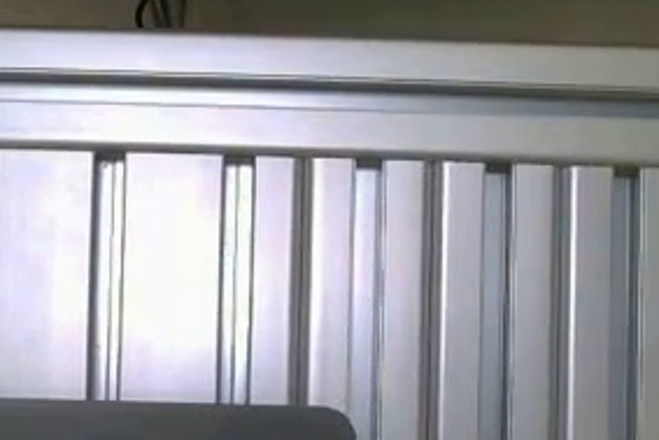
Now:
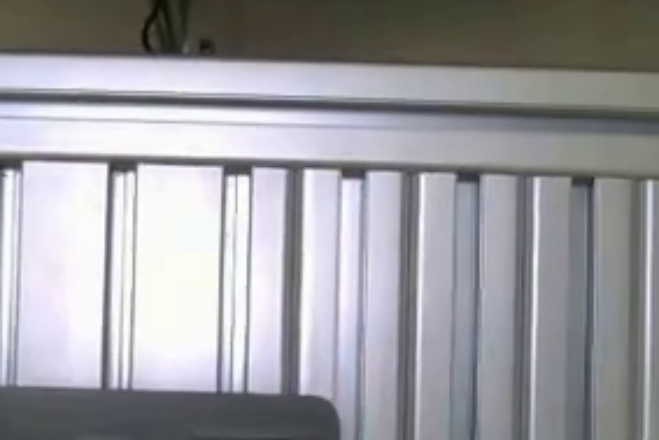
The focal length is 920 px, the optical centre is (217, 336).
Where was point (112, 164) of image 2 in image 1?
[98, 152]
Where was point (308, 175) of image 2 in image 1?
[318, 165]
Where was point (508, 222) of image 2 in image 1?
[543, 216]
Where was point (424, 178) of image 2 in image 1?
[449, 167]
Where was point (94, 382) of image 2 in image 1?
[78, 394]
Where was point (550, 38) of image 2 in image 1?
[559, 29]
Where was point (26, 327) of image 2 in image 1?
[2, 332]
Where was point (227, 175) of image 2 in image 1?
[227, 165]
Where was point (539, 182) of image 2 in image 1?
[577, 173]
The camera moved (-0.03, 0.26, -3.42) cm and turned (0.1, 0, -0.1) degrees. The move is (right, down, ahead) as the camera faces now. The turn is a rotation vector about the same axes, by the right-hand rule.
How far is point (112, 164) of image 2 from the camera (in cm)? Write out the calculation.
Match in image 1: (98, 152)
Lens distortion: small
With the camera's turn undone = (98, 152) rotated by (-0.1, 0, 0.1) degrees = (98, 153)
Shift in x = 98 - 112 = -14 px
Pixels from centre = 98 - 217 = -119 px
Depth = (focal length × move right - pixels from centre × move ahead) / shift = (920 × (-0.03) - (-119) × (-3.42)) / (-14) = (-27.6 - 406.98) / (-14) = -434.58 / (-14) = 31.0 cm
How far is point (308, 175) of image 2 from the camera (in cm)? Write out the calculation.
Match in image 1: (318, 165)
Lens distortion: small
With the camera's turn undone = (318, 165) rotated by (-0.1, 0, 0.1) degrees = (318, 167)
Shift in x = 318 - 308 = 10 px
Pixels from centre = 318 - 217 = 101 px
Depth = (focal length × move right - pixels from centre × move ahead) / shift = (920 × (-0.03) - 101 × (-3.42)) / 10 = (-27.6 - (-345.42)) / 10 = 317.82 / 10 = 31.8 cm
